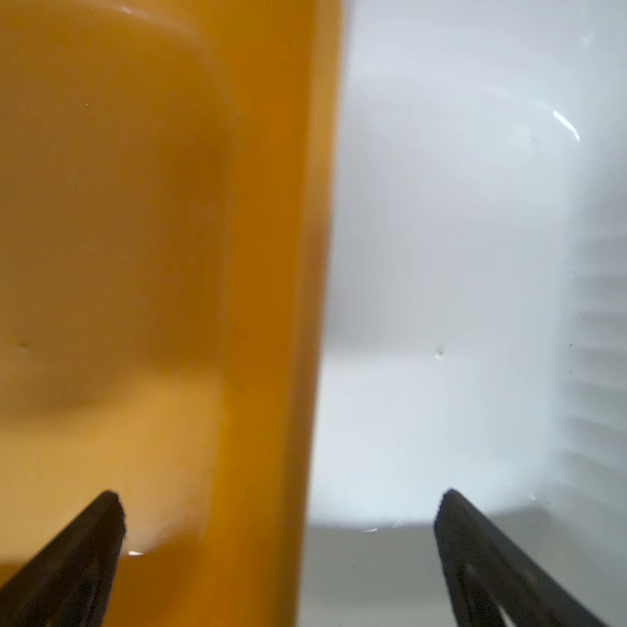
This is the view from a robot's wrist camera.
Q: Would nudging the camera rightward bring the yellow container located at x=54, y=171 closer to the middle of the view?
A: no
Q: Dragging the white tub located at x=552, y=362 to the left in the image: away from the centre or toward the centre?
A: toward the centre
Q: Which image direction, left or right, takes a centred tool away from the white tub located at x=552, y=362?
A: left
